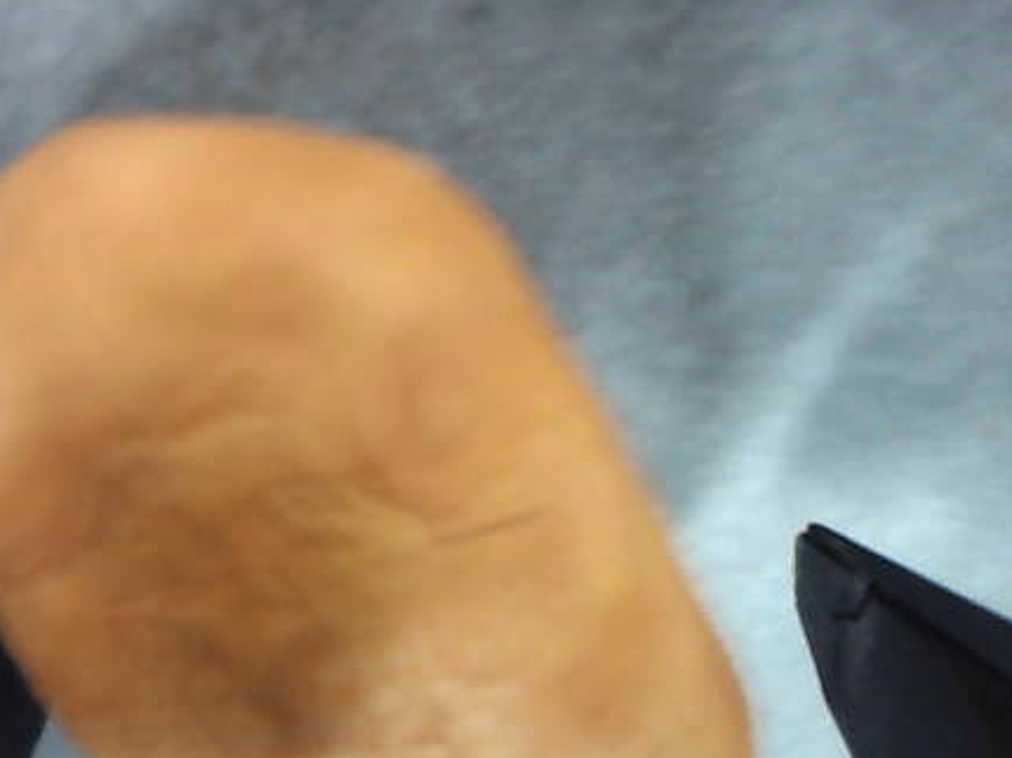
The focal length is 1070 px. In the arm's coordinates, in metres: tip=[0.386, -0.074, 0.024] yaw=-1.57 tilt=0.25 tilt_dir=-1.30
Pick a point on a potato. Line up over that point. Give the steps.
Potato: at (302, 516)
Going straight down, the gripper lands at: (438, 565)
Offset right in the picture: about -0.019 m
Offset up in the picture: about 0.022 m
Picture right, in the arm's axes = (cos(yaw), sin(yaw)) = (cos(-1.57), sin(-1.57)) = (0.001, -1.000)
Picture up, in the arm's axes = (-sin(yaw), cos(yaw)) = (1.000, 0.001)
Move = offset right * picture right + offset up * picture up = -0.019 * (0.001, -1.000) + 0.022 * (1.000, 0.001) = (0.022, 0.019) m
Goal = tip + move = (0.386, -0.074) + (0.022, 0.019) = (0.408, -0.055) m
Distance to move = sqrt(0.022^2 + 0.019^2) = 0.029 m
Already lined up (within 0.02 m)? 0.029 >= 0.02, so no
